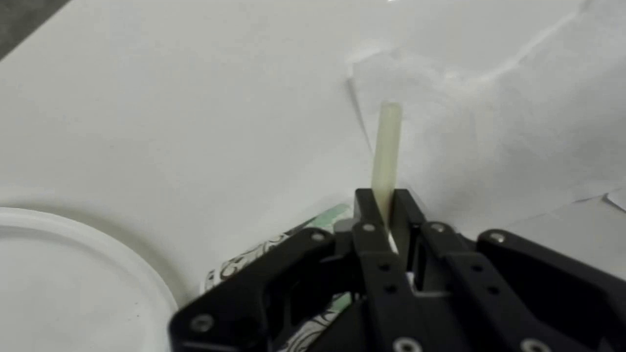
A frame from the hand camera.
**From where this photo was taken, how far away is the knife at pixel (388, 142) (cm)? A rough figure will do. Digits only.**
16

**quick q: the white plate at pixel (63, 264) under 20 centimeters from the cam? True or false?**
False.

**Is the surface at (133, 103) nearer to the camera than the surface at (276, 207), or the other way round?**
surface at (133, 103)

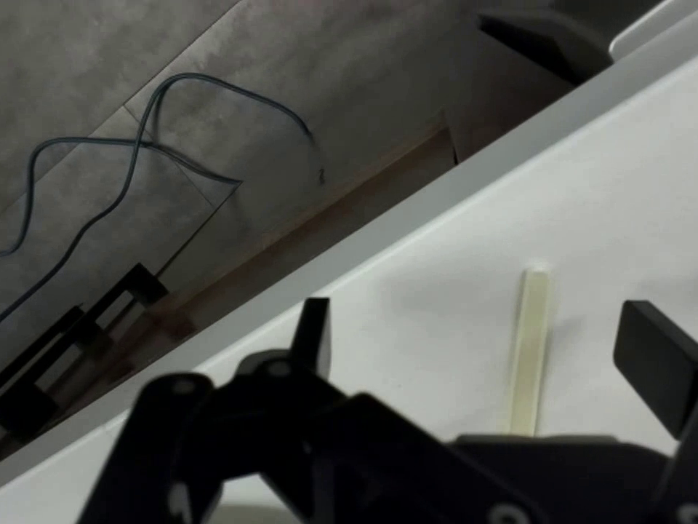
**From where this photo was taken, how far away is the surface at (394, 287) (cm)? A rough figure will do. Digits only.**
19

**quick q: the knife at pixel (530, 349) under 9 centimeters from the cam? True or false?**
False.

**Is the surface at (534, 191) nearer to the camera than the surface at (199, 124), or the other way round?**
surface at (534, 191)

